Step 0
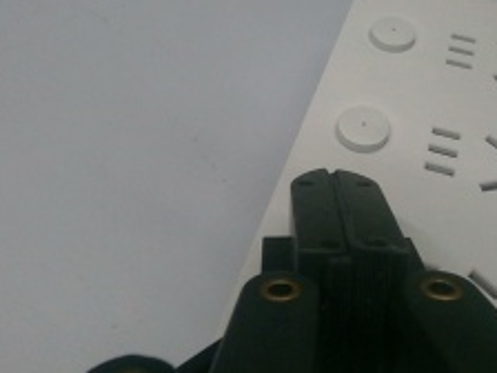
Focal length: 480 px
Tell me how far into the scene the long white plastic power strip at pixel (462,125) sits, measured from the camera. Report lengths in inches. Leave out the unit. 5.2
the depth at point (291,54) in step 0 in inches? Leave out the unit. 7.5
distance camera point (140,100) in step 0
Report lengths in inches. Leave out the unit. 7.1
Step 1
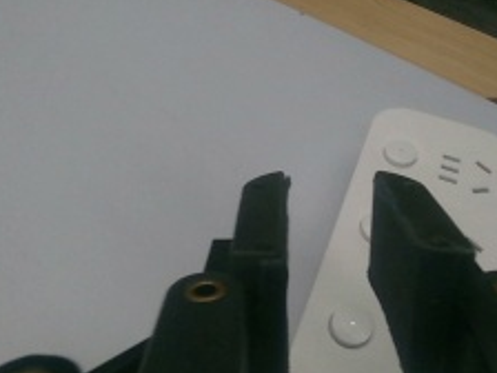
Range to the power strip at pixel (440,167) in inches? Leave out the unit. 7.9
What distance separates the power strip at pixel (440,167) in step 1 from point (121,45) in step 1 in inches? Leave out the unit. 7.8
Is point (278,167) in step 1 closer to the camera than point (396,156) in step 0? no
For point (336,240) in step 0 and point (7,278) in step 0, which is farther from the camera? point (7,278) in step 0
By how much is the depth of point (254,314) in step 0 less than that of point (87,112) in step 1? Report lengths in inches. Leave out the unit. 7.6
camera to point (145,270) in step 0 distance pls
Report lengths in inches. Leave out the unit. 5.6
